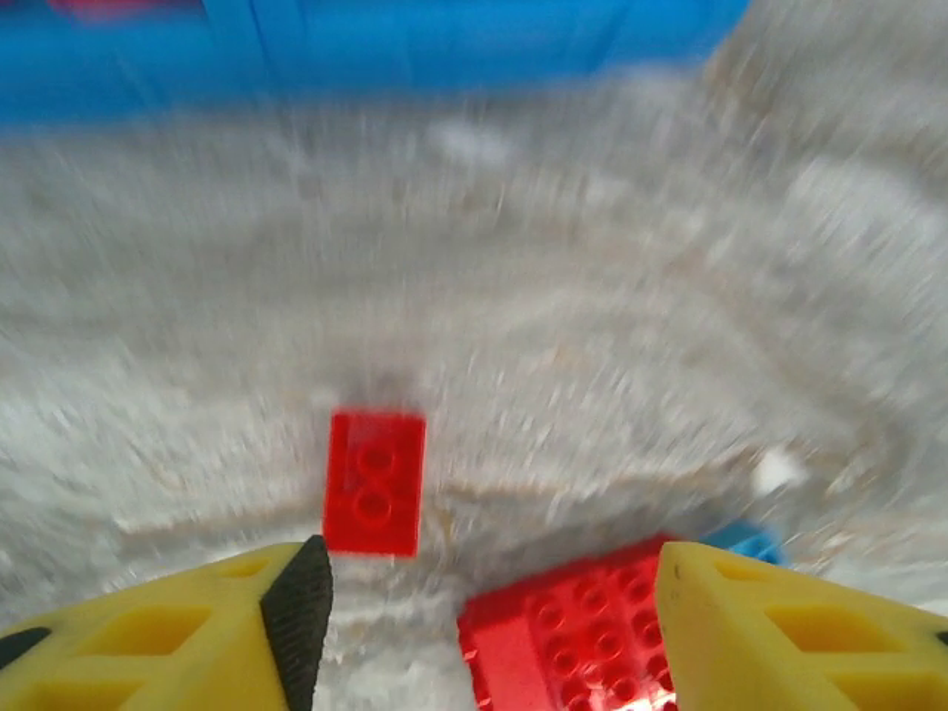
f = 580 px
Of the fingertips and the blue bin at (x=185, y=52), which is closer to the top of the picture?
The blue bin at (x=185, y=52).
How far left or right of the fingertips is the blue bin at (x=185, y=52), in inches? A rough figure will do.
4 left
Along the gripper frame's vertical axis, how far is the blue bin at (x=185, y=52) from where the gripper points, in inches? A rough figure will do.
3 up
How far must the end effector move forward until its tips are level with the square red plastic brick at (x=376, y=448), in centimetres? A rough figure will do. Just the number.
9
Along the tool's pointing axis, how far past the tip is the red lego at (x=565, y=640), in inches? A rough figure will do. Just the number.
3
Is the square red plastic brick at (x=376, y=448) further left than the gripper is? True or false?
True.
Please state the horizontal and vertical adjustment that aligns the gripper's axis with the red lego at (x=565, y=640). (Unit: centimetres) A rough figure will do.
3 right; 10 down
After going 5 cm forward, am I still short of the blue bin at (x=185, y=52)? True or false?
True.
